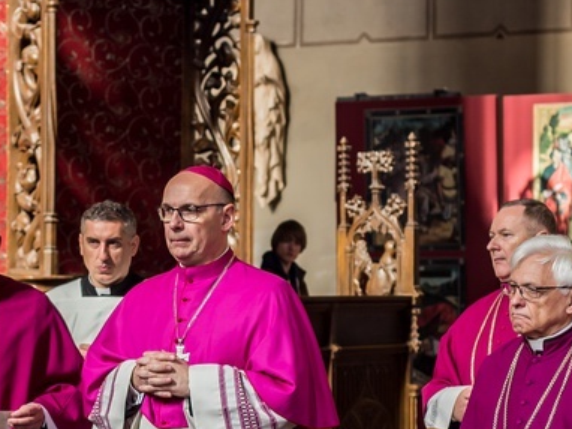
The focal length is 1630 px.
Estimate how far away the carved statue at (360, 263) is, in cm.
985.9
